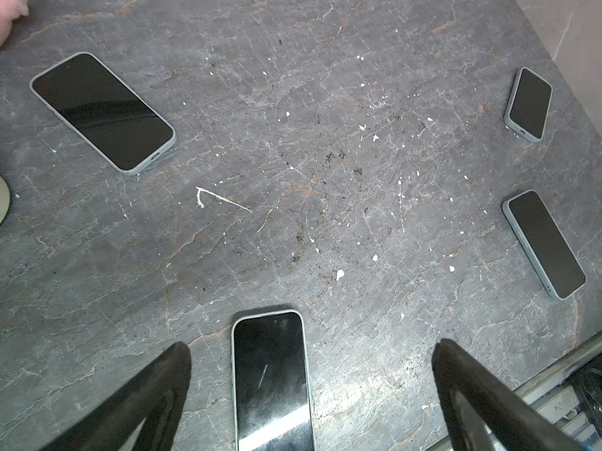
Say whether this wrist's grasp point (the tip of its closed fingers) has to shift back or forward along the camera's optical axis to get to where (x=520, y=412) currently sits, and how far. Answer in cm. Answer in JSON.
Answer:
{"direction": "back", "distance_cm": 3.6}

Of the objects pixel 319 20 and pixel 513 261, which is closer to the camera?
pixel 513 261

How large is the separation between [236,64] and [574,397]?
0.617m

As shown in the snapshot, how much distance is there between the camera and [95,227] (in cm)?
27.4

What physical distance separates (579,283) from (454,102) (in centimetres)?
32.3

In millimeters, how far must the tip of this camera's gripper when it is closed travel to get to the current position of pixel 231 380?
203

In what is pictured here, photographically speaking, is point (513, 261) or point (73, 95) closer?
point (73, 95)

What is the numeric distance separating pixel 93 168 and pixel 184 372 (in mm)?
287

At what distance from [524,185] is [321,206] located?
1.166 ft

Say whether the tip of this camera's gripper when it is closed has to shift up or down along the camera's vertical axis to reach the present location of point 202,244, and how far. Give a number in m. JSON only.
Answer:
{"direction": "up", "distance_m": 0.028}

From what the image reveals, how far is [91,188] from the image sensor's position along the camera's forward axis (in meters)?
0.282

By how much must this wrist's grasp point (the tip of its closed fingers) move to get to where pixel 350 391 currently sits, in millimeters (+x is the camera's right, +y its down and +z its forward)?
(50, 119, 180)

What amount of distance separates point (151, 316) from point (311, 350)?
16.5 cm

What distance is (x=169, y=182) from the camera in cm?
29.8

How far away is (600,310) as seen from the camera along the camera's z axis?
0.363m

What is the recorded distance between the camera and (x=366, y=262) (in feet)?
1.035

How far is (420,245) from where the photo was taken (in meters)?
0.335

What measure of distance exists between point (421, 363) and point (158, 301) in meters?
0.299

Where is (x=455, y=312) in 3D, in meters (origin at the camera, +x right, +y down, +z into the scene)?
(0.200, 0.104, 0.320)

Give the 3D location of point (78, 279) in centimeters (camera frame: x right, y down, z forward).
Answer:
(-21.5, 4.9, 26.0)

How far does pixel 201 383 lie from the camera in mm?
255

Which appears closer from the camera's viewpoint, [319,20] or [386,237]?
[386,237]

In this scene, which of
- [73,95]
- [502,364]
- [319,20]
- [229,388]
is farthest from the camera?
[319,20]

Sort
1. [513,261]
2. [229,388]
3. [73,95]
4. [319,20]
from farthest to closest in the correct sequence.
1. [319,20]
2. [513,261]
3. [73,95]
4. [229,388]

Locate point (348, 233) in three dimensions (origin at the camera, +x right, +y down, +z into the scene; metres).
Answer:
(0.062, 0.009, 0.321)

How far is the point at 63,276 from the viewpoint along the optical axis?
25.8 centimetres

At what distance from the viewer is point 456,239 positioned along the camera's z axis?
0.348m
